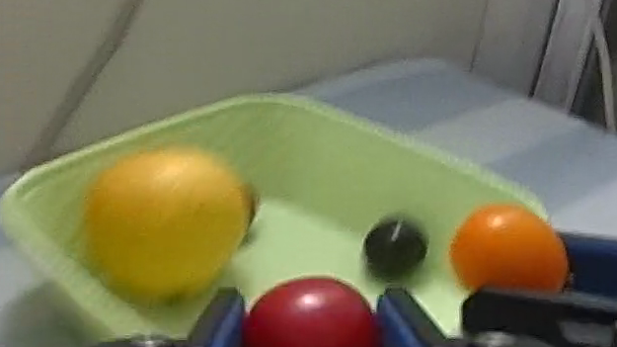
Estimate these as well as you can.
Rotating the image by a half turn, which half holds the light green tray seen at (206, 125), right or left?
Answer: Right.
With the camera turning leftward, would whatever is at the centre of the current view leave the shot earlier or later than the light green tray seen at (206, 125)?
Answer: Earlier.
When swapping the red round fruit seen at (310, 344) and the yellow lemon-like fruit seen at (162, 233), which object travels toward the right of the frame: the red round fruit seen at (310, 344) or the yellow lemon-like fruit seen at (162, 233)?
Answer: The yellow lemon-like fruit.
If you're looking at the red round fruit seen at (310, 344) in the image and want to look at the yellow lemon-like fruit seen at (162, 233) next, which way do you shift your gaze, left or right?
Answer: Left.
